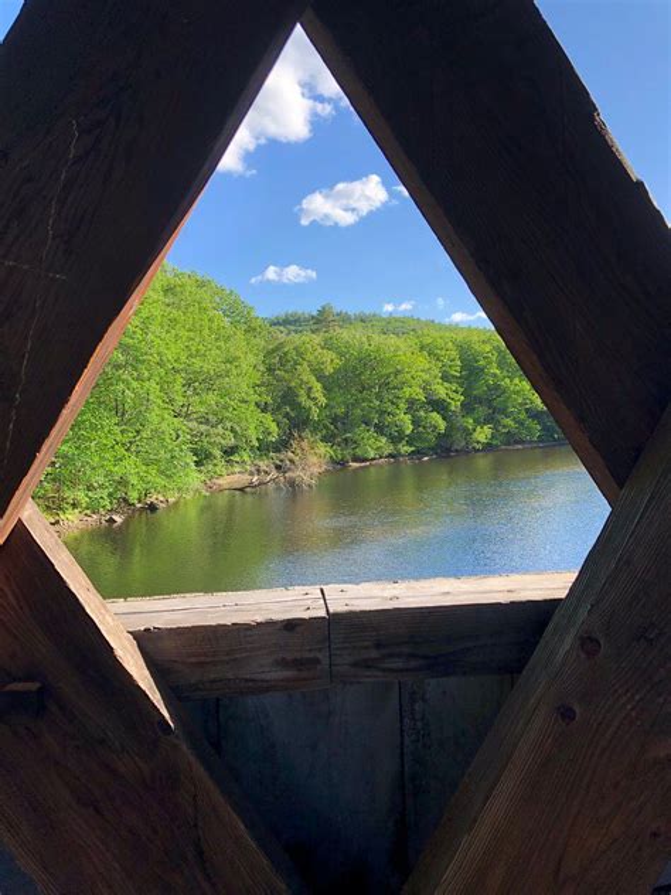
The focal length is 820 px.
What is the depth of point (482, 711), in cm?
190.9
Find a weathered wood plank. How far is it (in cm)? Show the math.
Pixel: (341, 632)
Edges: (142, 645), (554, 611)
Apparent span = √((554 − 142)² + (645 − 611)²) = 413 px
True span ≈ 95.0 cm
Distance from the camera = focal length × true span / apparent span = 820 × 95.0 / 413 = 188.6 cm
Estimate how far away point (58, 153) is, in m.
1.81
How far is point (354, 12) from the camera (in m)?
1.82
